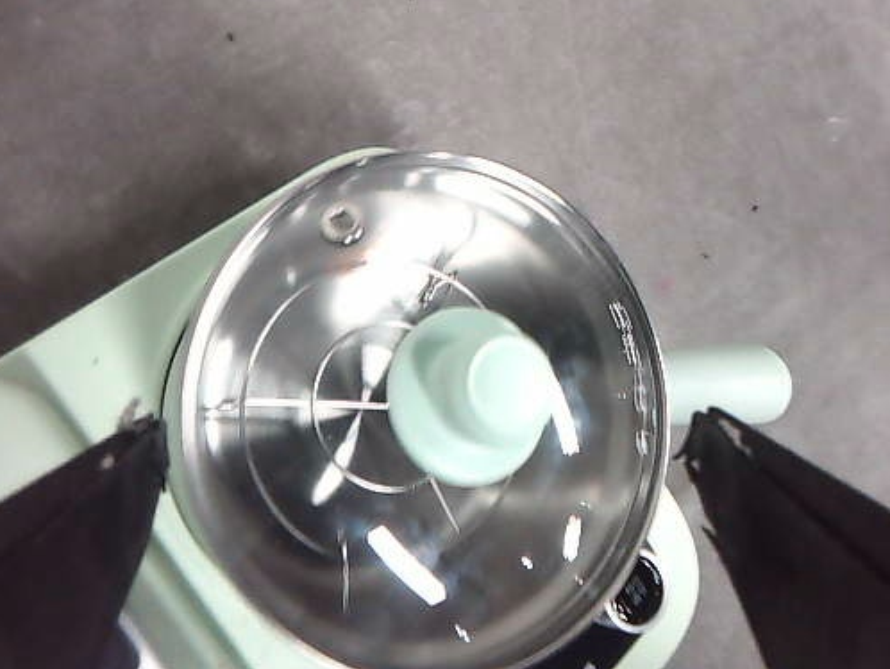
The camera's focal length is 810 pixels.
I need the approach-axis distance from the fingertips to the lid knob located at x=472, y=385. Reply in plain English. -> The fingertips would draw even with the lid knob located at x=472, y=385 after a forward move of 7.6 centimetres.
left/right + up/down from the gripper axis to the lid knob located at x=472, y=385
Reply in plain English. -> To line the gripper up with the lid knob located at x=472, y=385 in its own frame, it should move 0.9 centimetres right and 3.6 centimetres down.
